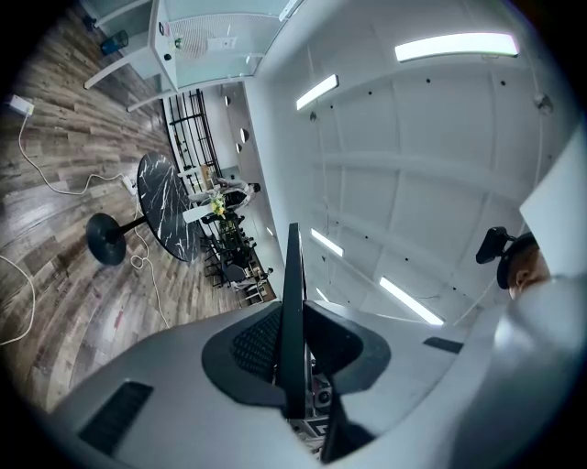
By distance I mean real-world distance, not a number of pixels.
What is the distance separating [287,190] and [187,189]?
9.594 ft

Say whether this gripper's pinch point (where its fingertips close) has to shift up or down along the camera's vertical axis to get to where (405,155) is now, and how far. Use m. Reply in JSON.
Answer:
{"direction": "up", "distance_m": 1.376}

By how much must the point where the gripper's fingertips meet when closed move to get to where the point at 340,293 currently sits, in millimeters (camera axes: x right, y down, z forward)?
(1822, 2221, 4705)

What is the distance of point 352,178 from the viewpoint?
119.28 inches

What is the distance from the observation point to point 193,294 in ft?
5.94

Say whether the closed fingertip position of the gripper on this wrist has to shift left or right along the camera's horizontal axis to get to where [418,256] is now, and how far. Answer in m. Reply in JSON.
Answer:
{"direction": "right", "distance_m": 2.428}

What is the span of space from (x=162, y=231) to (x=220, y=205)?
1.677 feet

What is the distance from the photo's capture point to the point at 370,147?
7.550ft

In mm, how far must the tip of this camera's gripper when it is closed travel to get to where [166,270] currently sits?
2062

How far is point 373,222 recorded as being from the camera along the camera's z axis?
290.3 cm

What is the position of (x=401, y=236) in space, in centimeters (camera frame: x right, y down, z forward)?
(218.7, 6.6, 235.5)

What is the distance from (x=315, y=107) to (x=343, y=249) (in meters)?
3.73

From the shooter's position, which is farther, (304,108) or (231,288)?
(231,288)

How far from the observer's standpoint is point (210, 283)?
276.9cm

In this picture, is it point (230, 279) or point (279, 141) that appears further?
point (279, 141)

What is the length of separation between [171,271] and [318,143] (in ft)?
14.32

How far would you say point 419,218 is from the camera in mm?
1928

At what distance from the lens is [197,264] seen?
2.47 metres

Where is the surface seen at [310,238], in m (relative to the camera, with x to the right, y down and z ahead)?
(0.737, 0.207, 5.526)

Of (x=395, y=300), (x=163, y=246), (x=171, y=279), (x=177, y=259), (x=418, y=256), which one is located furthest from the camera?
(x=395, y=300)

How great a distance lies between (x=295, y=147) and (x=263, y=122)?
1215mm

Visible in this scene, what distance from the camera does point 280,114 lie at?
3232mm

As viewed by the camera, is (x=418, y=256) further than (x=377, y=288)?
No

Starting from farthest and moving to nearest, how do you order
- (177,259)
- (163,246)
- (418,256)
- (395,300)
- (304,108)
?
(304,108)
(395,300)
(418,256)
(177,259)
(163,246)

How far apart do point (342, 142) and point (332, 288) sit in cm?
503.3

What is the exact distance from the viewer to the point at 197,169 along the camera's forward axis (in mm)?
2214

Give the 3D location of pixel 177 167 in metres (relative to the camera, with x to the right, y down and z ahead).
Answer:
(-2.892, -1.680, 2.698)
